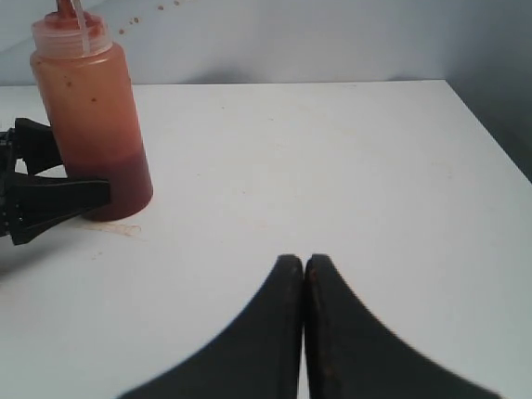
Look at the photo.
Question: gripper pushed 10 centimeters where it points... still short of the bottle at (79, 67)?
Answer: Yes

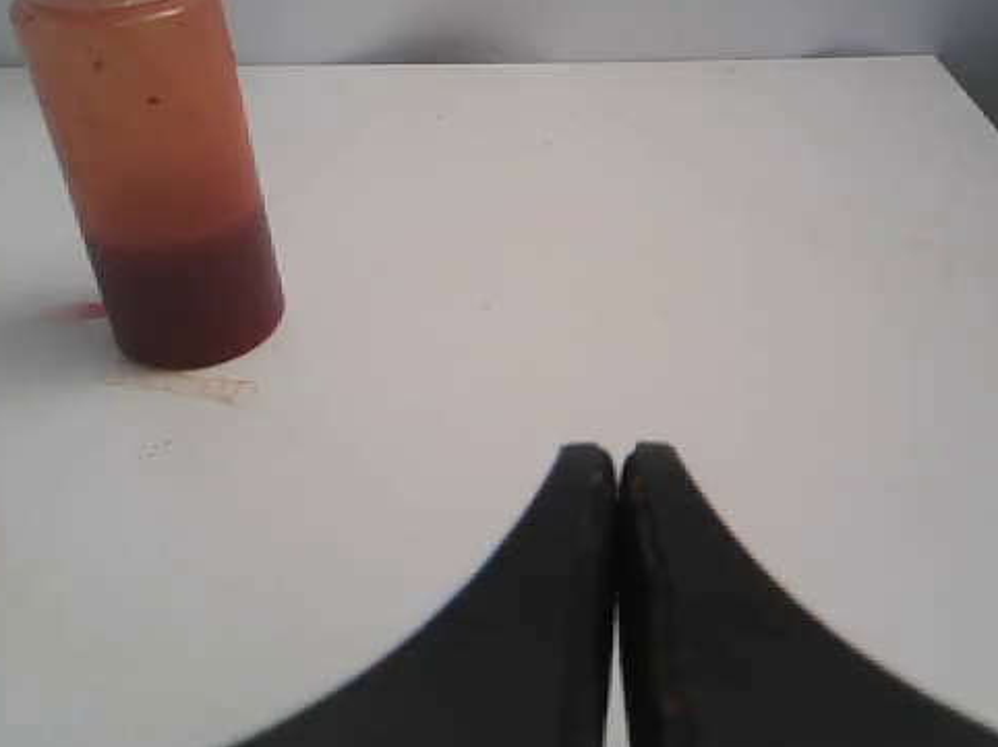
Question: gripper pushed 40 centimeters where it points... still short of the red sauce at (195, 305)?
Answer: No

